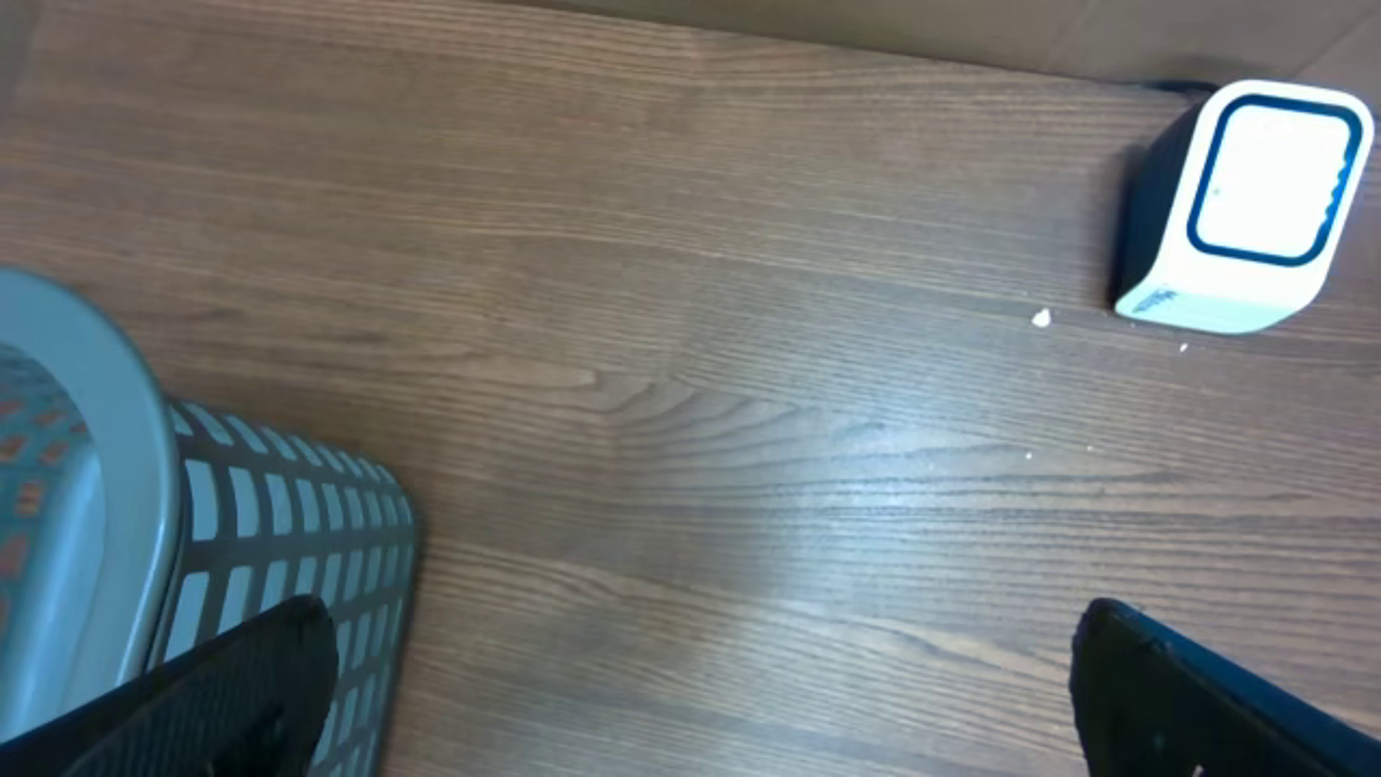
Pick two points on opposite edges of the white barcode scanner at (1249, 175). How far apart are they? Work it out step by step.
Actual size ≈ 14.4 cm
Edge pixels: (1221, 334), (1266, 83)
Size in pixels = √((1266 - 1221)² + (334 - 83)²) = 255 px
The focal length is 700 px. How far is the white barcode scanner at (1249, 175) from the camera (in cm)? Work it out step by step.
Depth = focal length × actual size / size in pixels = 700 × 14.4 / 255 = 39.5 cm
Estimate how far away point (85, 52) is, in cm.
51.7
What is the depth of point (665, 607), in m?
0.435
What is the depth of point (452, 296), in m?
0.474
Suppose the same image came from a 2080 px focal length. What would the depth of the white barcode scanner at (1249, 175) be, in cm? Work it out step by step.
Depth = focal length × actual size / size in pixels = 2080 × 14.4 / 255 = 117.5 cm
